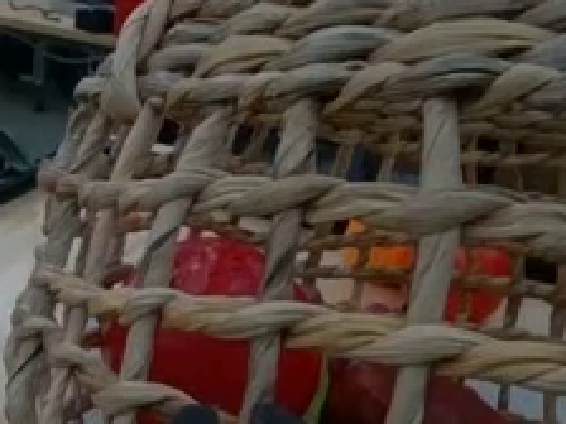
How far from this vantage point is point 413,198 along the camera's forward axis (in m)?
0.112

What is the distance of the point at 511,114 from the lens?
0.118m

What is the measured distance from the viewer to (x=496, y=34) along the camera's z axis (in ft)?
0.389

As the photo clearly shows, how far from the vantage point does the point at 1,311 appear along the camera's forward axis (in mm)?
523

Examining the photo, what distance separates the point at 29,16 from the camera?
221.1 cm

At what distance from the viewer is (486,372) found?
0.341 feet
